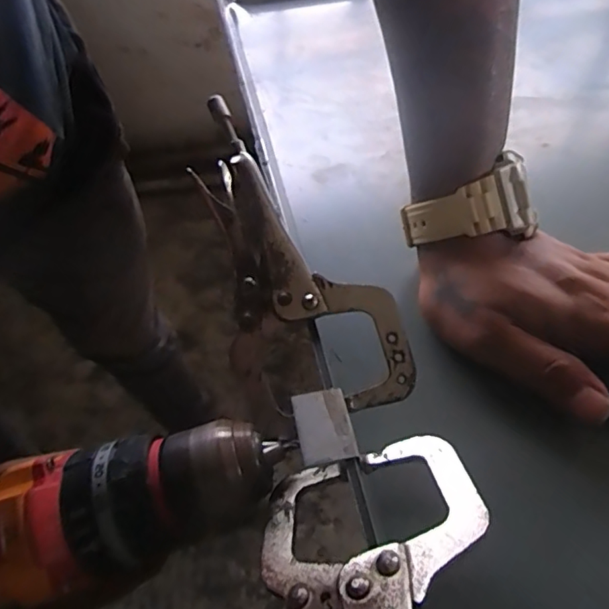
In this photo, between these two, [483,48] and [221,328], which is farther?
[221,328]

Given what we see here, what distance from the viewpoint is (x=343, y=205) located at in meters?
0.395

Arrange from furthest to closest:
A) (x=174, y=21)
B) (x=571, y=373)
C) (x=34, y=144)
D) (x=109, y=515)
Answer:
(x=174, y=21) → (x=34, y=144) → (x=571, y=373) → (x=109, y=515)

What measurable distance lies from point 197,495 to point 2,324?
1419mm

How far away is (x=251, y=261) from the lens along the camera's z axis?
266 millimetres

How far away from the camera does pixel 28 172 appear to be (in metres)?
0.386

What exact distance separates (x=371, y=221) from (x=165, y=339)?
23.72 inches

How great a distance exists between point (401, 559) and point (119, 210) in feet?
1.817

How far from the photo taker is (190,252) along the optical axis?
1.618 m

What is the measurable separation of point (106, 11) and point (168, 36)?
0.186m

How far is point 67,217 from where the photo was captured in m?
0.606

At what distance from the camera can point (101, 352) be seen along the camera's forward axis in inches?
31.81

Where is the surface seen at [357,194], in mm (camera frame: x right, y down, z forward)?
(40, -84, 398)

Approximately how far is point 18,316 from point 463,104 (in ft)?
4.812

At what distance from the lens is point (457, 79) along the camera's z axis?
267 millimetres

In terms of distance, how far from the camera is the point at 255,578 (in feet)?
3.347

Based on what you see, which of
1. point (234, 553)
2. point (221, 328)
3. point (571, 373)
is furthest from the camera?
point (221, 328)

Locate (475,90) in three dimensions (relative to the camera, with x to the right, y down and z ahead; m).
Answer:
(0.086, -0.108, 0.266)

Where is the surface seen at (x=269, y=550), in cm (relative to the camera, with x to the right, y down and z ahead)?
(-1.3, 9.3, 20.0)

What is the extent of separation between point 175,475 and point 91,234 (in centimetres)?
47.8

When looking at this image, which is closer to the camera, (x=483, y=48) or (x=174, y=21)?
(x=483, y=48)

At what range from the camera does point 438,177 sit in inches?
11.16

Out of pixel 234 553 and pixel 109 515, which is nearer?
pixel 109 515
